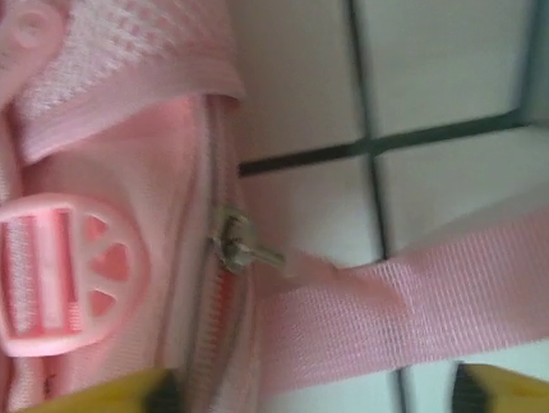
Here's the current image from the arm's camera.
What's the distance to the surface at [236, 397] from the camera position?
11.5 centimeters
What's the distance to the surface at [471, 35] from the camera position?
11.1 centimeters
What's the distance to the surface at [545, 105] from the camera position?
9.9 centimeters
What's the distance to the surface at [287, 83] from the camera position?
13.6 centimeters
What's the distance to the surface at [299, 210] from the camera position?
13.6 centimeters
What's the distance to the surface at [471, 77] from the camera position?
11.2 centimeters
